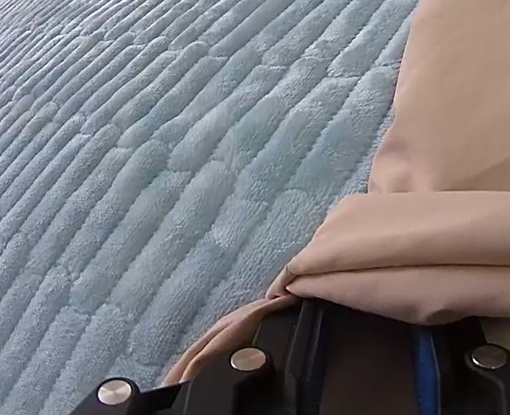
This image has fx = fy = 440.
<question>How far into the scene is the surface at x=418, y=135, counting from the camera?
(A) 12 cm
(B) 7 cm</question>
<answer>A</answer>
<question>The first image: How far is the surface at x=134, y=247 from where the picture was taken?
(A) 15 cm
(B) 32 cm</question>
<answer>A</answer>
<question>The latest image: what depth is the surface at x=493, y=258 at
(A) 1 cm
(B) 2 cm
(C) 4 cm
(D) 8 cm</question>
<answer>D</answer>
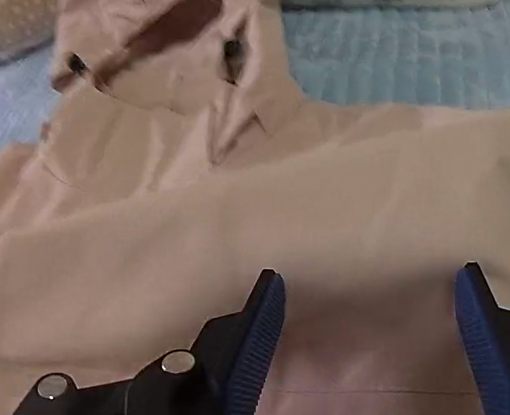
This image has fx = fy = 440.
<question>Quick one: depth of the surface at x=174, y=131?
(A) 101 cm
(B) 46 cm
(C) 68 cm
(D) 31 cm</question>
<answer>D</answer>
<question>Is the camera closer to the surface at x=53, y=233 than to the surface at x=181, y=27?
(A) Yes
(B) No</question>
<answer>A</answer>
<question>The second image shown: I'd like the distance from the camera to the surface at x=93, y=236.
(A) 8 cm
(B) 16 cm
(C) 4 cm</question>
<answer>B</answer>
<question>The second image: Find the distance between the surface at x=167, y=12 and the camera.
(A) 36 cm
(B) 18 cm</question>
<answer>A</answer>
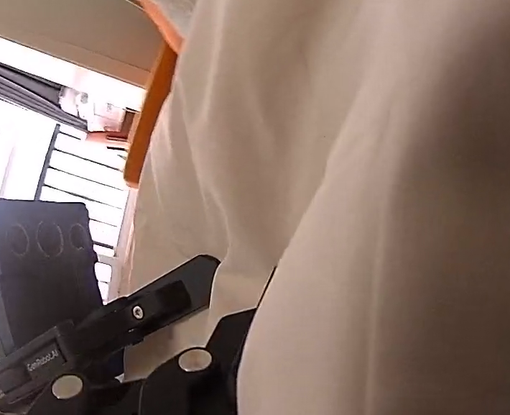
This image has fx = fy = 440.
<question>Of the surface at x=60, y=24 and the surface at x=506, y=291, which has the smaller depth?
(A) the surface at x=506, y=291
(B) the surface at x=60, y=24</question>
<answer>A</answer>
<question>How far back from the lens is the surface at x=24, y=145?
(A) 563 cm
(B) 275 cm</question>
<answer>B</answer>
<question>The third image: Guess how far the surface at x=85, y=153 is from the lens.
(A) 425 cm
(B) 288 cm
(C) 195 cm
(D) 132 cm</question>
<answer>B</answer>
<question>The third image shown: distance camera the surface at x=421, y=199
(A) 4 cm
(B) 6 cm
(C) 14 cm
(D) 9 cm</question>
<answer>B</answer>
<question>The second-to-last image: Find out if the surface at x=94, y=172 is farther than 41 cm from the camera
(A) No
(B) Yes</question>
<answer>A</answer>
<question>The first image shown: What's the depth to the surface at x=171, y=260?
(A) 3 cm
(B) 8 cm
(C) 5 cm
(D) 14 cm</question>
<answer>D</answer>
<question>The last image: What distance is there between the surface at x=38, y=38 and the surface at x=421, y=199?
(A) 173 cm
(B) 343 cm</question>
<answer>A</answer>
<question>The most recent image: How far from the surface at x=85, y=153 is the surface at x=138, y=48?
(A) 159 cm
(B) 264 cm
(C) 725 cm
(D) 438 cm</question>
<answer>A</answer>
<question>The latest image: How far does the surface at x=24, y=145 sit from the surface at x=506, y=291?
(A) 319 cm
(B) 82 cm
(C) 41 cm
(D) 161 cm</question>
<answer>A</answer>
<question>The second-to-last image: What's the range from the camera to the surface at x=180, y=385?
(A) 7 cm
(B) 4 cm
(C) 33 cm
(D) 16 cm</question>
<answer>A</answer>
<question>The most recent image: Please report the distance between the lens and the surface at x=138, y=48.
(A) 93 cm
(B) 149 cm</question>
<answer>B</answer>
